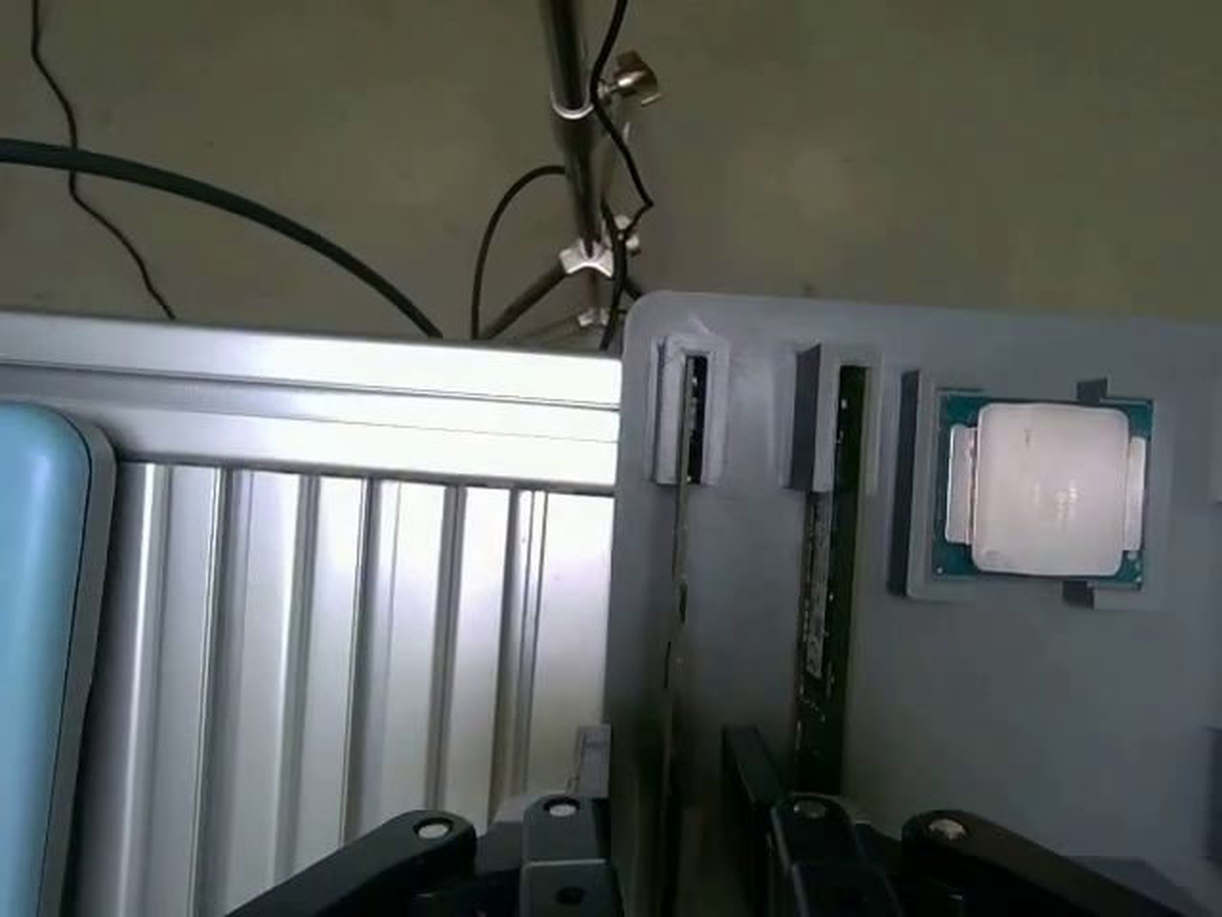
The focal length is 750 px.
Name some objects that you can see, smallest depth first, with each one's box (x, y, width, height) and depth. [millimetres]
light blue case: [0, 403, 115, 514], 171 mm
gray plastic tray: [607, 294, 615, 619], 198 mm
metal tripod stand: [479, 0, 182, 340], 393 mm

